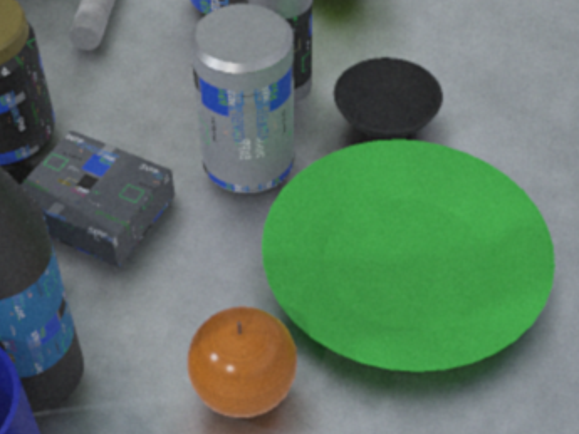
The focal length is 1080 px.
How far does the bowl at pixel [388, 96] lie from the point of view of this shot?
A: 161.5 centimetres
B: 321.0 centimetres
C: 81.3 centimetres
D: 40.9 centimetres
C: 81.3 centimetres
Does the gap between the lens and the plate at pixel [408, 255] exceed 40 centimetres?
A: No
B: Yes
B: Yes
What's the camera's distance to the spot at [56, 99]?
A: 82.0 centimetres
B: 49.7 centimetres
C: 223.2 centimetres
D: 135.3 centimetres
A: 82.0 centimetres
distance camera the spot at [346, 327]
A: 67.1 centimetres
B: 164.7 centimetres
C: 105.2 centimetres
A: 67.1 centimetres
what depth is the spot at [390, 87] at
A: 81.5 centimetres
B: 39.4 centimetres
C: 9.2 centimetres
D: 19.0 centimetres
A: 81.5 centimetres
